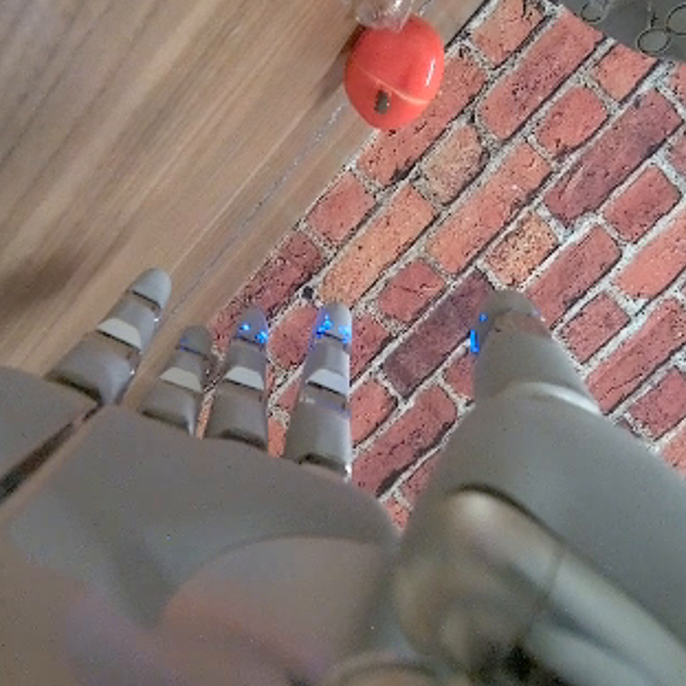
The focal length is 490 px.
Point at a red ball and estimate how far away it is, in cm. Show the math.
Location: (396, 56)
Endpoints: (346, 73), (440, 73)
Size in the image = 440 - 346 = 94 px
Real size ≈ 5.4 cm
Distance from the camera = focal length · real size / size in the image = 490 · 5.4 / 94 = 28.1 cm
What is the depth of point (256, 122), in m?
0.25
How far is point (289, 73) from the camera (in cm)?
24.3
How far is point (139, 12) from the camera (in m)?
0.12
